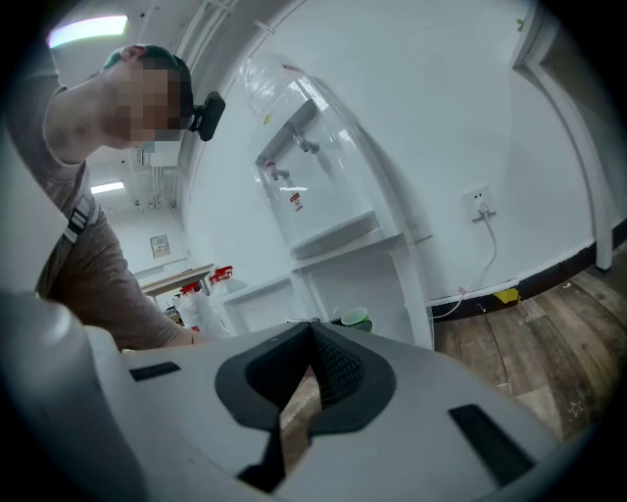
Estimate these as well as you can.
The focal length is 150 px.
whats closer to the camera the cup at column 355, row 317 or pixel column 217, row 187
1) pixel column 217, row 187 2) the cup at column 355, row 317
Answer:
2
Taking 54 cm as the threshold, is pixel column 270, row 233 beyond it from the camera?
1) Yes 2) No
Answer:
1
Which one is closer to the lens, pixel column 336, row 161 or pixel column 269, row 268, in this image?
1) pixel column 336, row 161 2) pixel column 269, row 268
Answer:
1
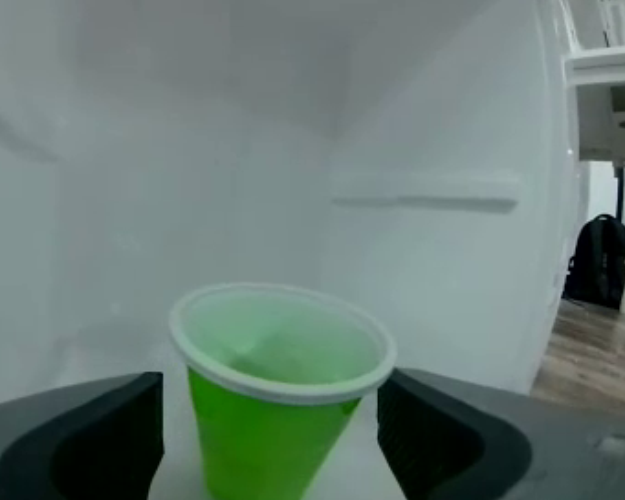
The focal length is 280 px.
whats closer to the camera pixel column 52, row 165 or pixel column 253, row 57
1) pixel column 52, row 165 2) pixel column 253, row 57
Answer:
1
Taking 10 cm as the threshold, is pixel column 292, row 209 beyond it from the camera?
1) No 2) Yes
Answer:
2
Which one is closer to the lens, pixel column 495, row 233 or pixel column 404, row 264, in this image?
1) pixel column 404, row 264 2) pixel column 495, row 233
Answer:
2
